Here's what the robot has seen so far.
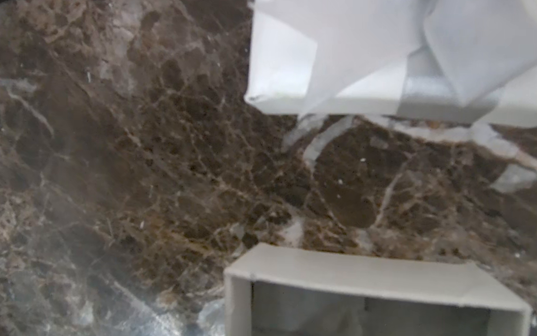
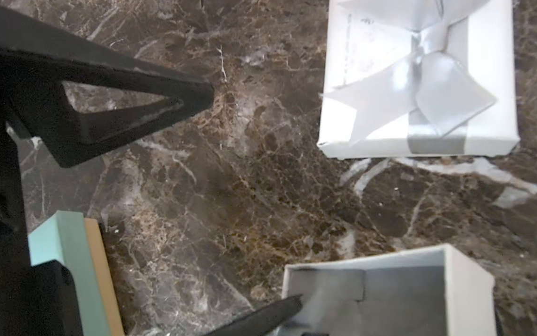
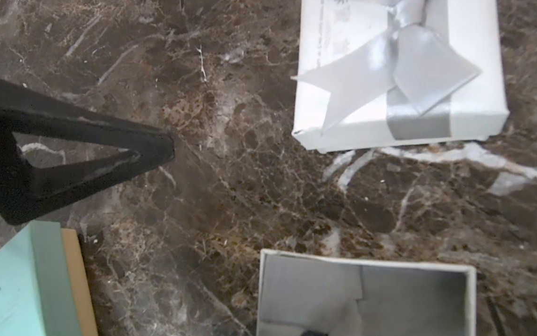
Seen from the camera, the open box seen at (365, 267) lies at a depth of 102 millimetres.
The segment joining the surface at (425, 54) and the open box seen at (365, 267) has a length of 68 millimetres.
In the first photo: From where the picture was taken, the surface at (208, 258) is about 118 millimetres away.
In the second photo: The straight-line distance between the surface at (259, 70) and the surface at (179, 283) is 128 millimetres.
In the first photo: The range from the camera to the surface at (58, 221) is 134 millimetres.
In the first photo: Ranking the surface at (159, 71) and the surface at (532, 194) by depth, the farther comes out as the surface at (159, 71).
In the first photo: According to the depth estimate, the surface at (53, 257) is 135 millimetres from the camera.
